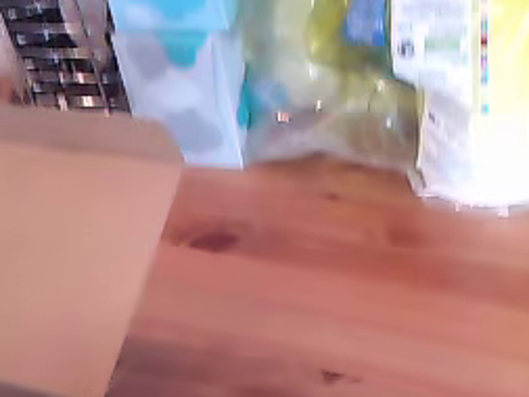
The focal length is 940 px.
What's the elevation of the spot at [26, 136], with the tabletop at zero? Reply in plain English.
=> Relative to the tabletop, the height of the spot at [26, 136] is 17.1 cm.
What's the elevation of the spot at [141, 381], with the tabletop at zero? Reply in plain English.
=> The spot at [141, 381] is 0.0 cm above the tabletop.
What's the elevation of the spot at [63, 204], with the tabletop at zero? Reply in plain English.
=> Measured up from the tabletop, the spot at [63, 204] is at 14.7 cm.
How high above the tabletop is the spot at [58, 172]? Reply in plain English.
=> The spot at [58, 172] is 15.7 cm above the tabletop.
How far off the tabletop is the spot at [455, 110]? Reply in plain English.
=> Measured up from the tabletop, the spot at [455, 110] is at 8.9 cm.
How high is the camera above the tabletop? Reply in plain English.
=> The lens's height over the tabletop is 40.5 cm.
